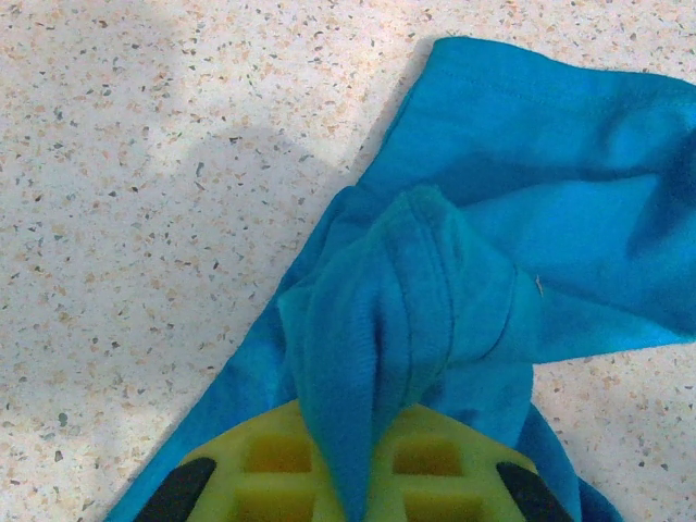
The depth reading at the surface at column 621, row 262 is 0.162 m.
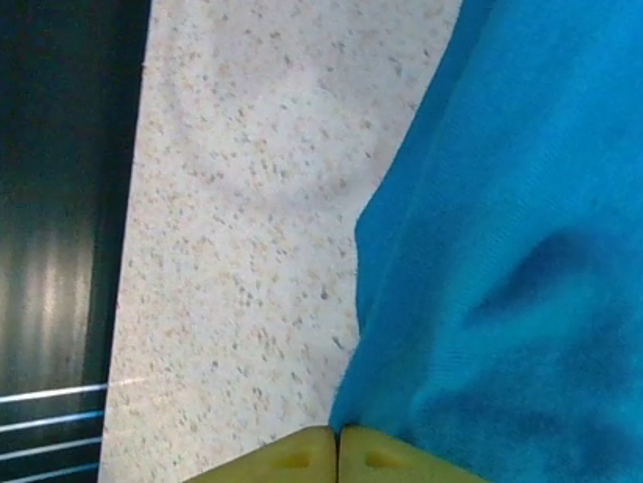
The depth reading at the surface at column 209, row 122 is 0.278 m.
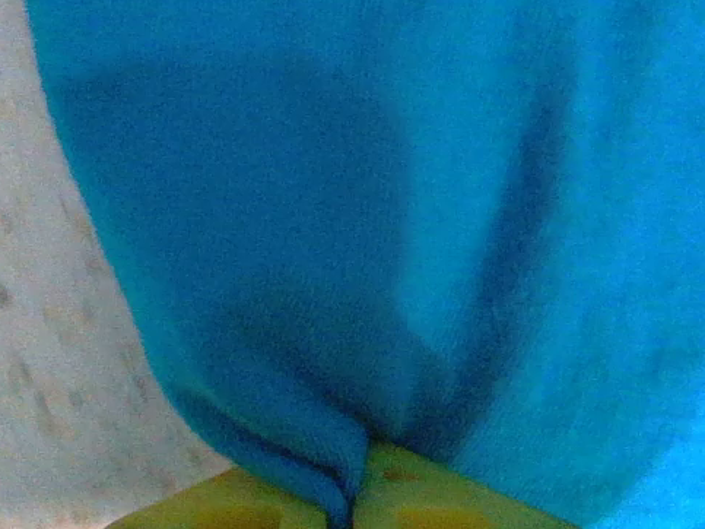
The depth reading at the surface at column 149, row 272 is 0.084 m.
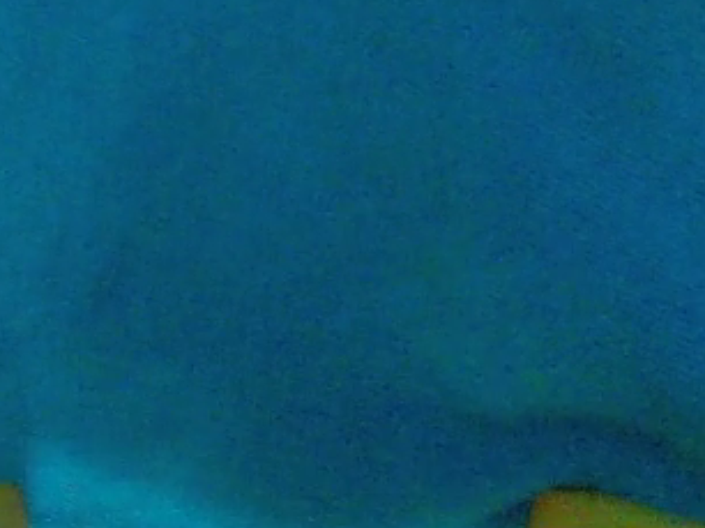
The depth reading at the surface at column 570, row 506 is 0.087 m.
